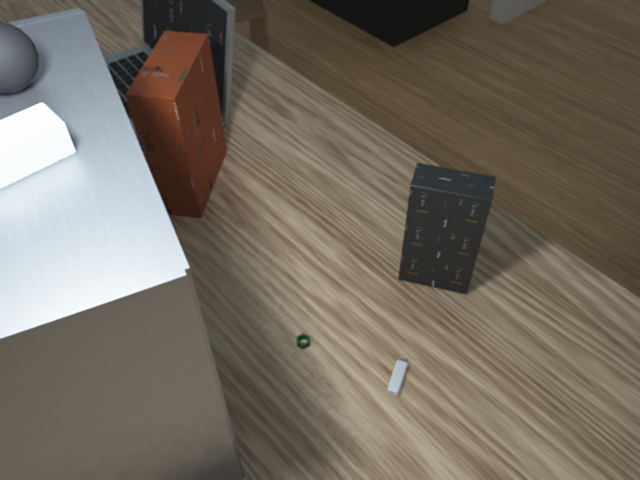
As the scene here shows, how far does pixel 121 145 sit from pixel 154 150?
0.349 meters

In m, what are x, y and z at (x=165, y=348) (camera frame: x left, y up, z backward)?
(0.107, -0.075, -0.428)

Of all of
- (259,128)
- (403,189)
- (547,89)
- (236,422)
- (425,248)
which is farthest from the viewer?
(547,89)

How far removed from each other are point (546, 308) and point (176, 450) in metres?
0.492

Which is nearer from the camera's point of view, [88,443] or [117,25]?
[88,443]

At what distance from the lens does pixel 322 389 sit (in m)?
0.711

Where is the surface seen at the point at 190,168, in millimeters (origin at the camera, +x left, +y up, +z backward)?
(174, 96, -829)

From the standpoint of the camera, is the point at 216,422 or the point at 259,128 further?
the point at 259,128

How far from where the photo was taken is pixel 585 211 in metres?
2.054

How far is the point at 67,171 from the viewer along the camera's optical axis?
0.454 m

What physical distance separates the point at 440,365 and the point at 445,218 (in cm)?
17.5

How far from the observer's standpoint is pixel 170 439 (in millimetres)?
516

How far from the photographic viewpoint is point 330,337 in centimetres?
75.9

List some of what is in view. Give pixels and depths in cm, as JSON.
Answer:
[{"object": "plug", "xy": [397, 376], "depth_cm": 71.2}]

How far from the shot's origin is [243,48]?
1.214 meters

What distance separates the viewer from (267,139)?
3.350ft

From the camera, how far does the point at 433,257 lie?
766mm

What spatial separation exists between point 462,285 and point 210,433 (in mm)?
390
